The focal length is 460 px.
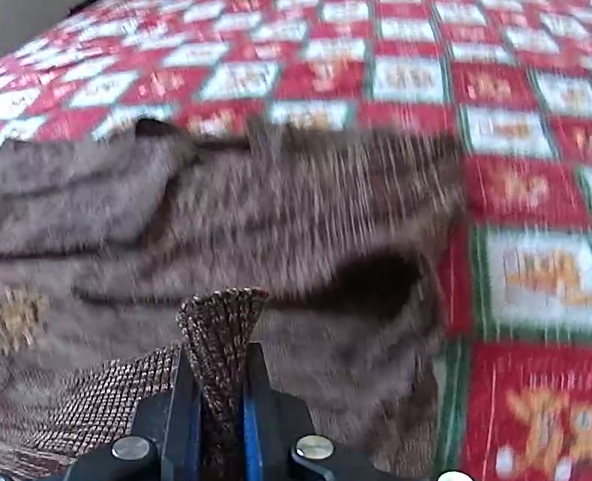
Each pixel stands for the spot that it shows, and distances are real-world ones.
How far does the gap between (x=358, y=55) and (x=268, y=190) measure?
300 millimetres

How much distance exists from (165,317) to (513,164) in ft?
0.92

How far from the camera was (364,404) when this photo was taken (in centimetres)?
18.4

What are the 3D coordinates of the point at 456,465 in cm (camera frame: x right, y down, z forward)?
(6.9, 9.0, 16.5)

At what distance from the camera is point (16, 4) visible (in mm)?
1604

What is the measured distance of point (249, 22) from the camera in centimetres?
69.2

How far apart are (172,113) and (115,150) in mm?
93

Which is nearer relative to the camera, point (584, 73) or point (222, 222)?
point (222, 222)

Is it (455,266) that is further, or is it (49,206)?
(49,206)

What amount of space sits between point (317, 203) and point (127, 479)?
0.781 feet

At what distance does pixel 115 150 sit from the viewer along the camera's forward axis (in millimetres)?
391

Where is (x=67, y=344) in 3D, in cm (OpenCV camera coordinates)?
(-12.8, 6.0, 23.4)

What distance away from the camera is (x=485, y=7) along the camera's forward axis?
0.67 m

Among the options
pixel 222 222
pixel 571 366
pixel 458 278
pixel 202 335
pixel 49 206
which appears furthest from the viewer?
pixel 49 206

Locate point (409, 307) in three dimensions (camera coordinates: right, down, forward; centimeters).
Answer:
(5.3, 3.0, 20.7)

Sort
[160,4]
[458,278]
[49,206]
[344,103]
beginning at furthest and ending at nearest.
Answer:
[160,4] → [344,103] → [49,206] → [458,278]

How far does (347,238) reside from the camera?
265 mm

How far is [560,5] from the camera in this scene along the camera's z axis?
0.69 meters

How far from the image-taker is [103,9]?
3.368 ft

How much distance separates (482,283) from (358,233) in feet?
0.26

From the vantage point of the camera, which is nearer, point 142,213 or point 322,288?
point 322,288

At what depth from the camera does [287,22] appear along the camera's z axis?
0.66m

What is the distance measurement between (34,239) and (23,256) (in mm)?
17
